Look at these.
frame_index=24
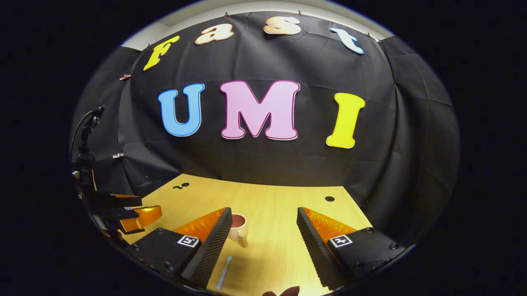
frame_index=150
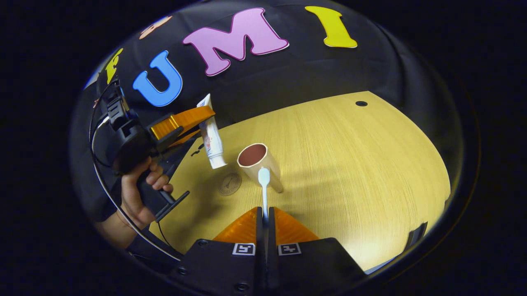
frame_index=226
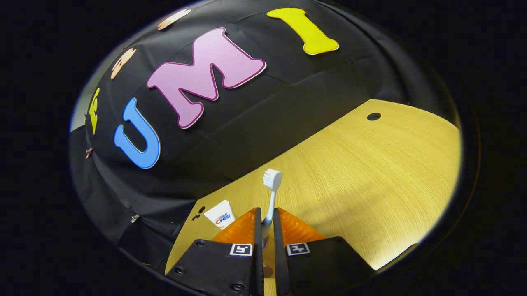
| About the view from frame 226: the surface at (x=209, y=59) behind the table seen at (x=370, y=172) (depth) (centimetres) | 8.2 |
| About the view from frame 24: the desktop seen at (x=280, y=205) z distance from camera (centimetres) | 53.6 |
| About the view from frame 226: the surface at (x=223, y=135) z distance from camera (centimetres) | 43.3 |
